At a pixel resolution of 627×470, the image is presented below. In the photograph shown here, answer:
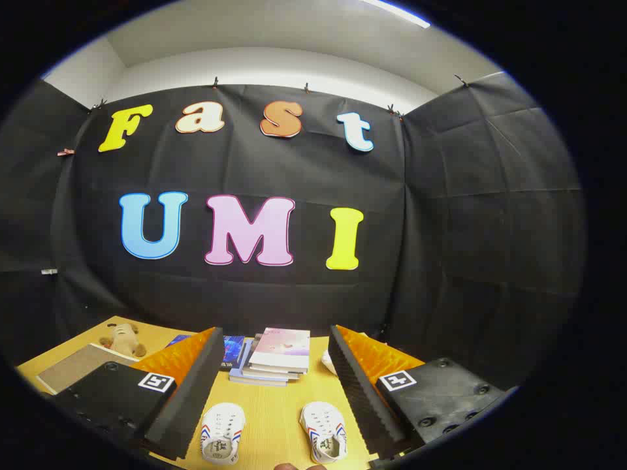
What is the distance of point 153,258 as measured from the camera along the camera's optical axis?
72.0cm

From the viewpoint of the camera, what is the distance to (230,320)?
2.610ft

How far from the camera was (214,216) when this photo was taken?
0.783 metres

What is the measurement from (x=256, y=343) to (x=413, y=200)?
100.2 centimetres

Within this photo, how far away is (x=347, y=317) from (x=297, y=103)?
119.9cm

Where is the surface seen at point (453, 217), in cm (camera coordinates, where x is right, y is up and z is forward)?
(61.0, 9.4, 78.0)

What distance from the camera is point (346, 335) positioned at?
4.98 inches

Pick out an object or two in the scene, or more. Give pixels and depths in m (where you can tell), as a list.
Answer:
- flat brown board (79, 367)
- table (272, 418)
- small brown plush toy (121, 339): 0.399 m

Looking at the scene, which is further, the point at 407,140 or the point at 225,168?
the point at 407,140

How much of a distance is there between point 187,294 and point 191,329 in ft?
0.646

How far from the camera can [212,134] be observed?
763 millimetres

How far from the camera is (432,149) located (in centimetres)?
86.6

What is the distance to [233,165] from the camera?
0.789 metres

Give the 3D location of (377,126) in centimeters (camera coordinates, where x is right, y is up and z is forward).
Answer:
(36.9, 66.6, 98.2)

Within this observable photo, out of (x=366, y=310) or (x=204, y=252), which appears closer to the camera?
(x=204, y=252)

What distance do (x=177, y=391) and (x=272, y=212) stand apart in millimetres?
817

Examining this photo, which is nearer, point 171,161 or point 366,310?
point 171,161

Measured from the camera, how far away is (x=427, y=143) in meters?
0.890
